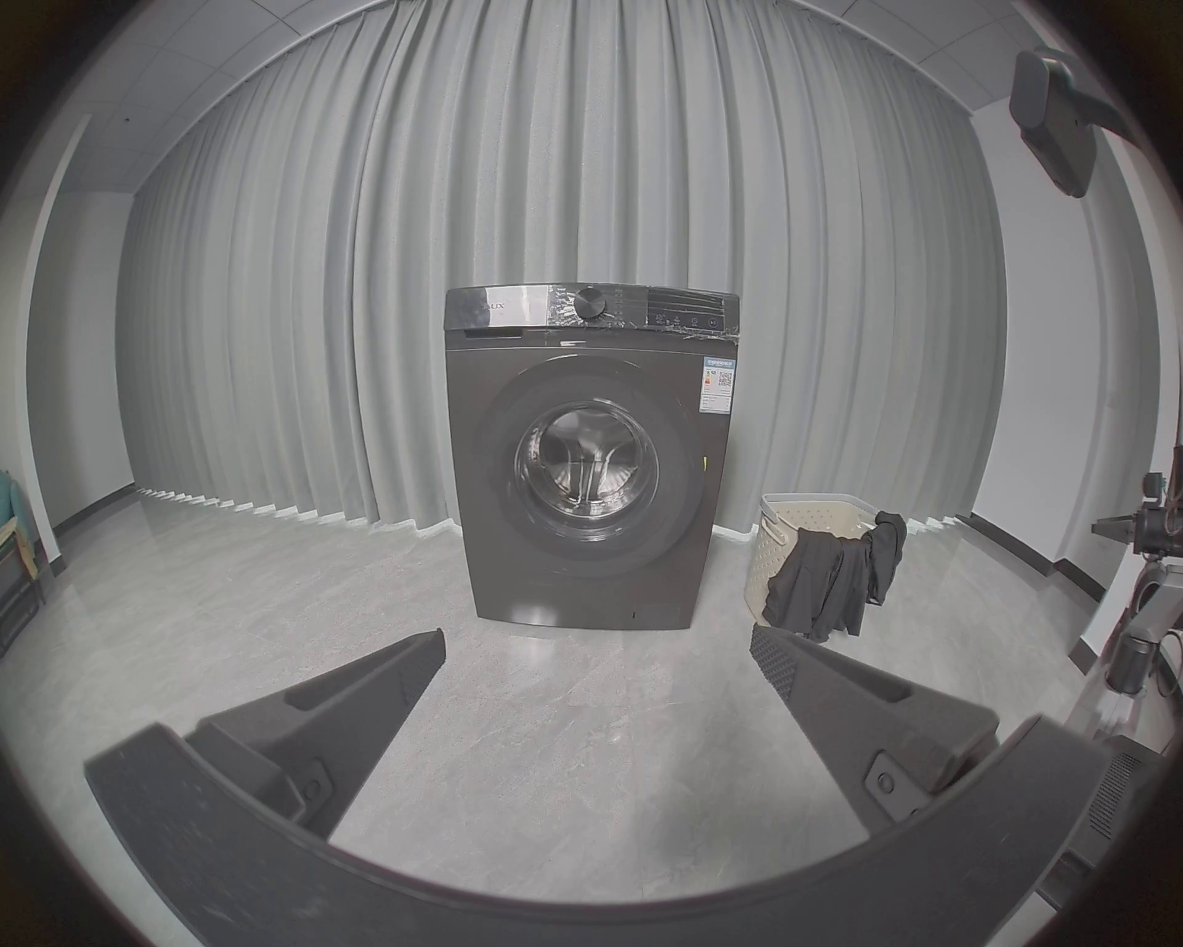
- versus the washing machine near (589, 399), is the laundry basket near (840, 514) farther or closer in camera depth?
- Farther
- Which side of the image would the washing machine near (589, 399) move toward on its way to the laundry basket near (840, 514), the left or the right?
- Right
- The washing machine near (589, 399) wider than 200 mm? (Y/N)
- Y
